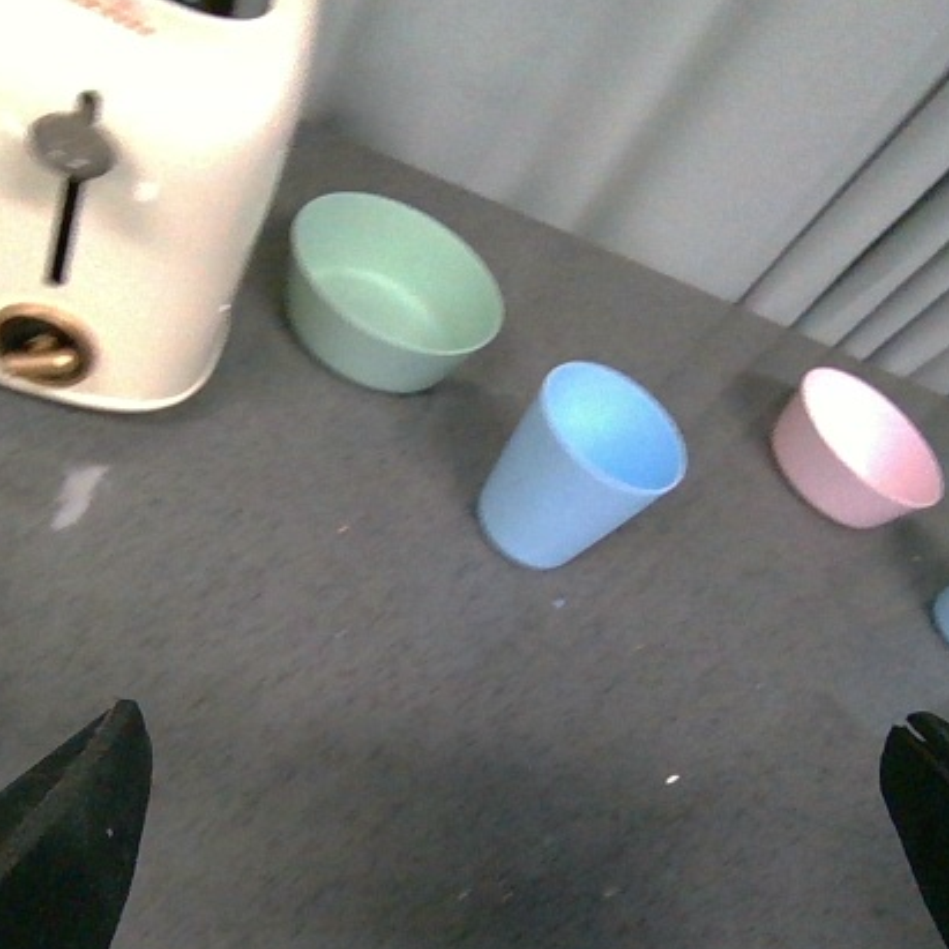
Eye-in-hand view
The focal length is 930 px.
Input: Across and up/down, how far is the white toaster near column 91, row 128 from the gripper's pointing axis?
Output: 10.6 cm left; 4.2 cm up.
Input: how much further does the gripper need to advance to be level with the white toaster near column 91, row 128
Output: Roughly 21.3 cm.
